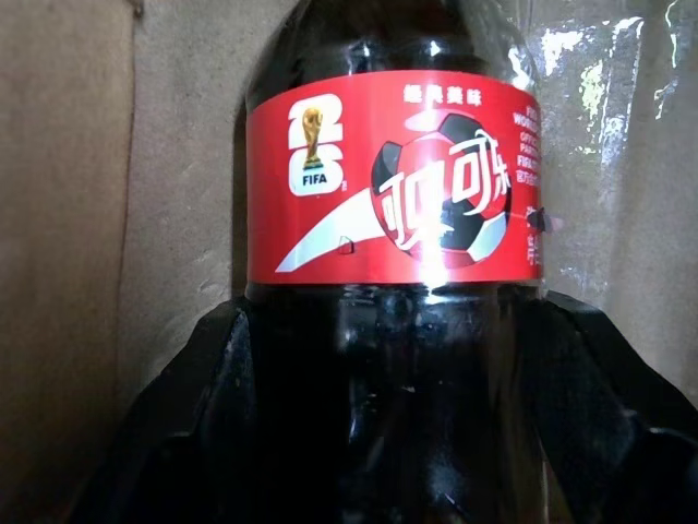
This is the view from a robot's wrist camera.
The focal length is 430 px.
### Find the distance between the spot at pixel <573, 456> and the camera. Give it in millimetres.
70 millimetres

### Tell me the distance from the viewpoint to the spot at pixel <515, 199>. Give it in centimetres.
7.6 centimetres

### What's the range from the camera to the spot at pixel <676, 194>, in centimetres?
11.8 centimetres

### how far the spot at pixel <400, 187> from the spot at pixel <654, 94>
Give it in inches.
3.9 inches

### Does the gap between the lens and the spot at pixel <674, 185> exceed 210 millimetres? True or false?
false

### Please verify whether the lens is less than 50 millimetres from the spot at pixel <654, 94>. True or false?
false

